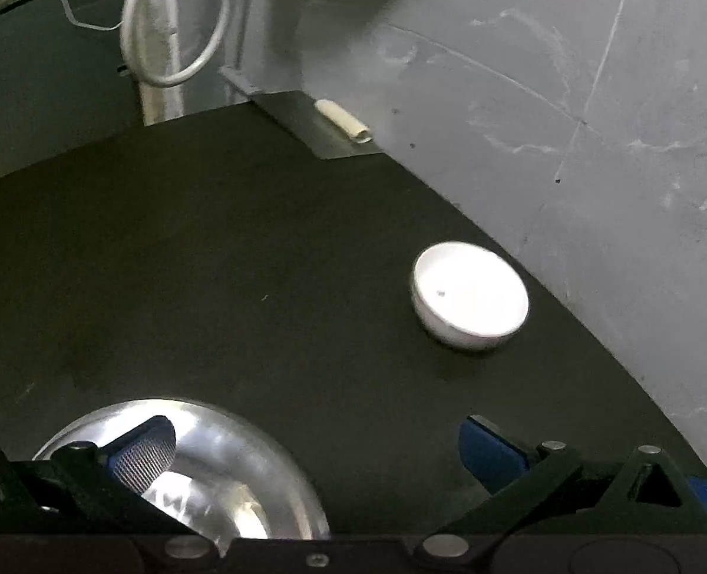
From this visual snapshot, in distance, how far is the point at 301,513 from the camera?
18.5 cm

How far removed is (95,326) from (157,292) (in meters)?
0.053

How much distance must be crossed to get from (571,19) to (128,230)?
0.394 meters

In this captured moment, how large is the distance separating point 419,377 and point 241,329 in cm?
12.3

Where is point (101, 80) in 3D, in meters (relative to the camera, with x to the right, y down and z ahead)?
(-0.617, -0.532, 0.888)

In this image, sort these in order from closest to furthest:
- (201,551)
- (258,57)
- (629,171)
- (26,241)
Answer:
(201,551) < (629,171) < (26,241) < (258,57)

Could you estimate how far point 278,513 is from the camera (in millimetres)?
187

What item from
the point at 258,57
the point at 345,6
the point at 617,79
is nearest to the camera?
the point at 617,79

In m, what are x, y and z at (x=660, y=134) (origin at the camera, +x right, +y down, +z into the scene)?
(0.215, -0.108, 0.239)

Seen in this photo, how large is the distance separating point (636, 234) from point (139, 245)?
1.283 feet

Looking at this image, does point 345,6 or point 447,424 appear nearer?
point 447,424

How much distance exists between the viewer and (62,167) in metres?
0.395

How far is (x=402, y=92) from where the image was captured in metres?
0.427

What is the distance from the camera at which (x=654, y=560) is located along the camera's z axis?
4.4 cm

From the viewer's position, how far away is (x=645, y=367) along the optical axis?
1.010 feet

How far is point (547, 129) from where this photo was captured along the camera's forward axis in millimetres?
316

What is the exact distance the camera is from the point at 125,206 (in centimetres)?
36.1

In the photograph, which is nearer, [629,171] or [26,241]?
[629,171]

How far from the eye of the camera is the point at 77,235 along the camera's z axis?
328 millimetres

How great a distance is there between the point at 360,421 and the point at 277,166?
27.7 centimetres

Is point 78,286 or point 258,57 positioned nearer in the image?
point 78,286

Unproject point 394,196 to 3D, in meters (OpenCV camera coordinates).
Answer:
(0.040, -0.088, 0.424)

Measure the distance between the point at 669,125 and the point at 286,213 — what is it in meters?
0.318
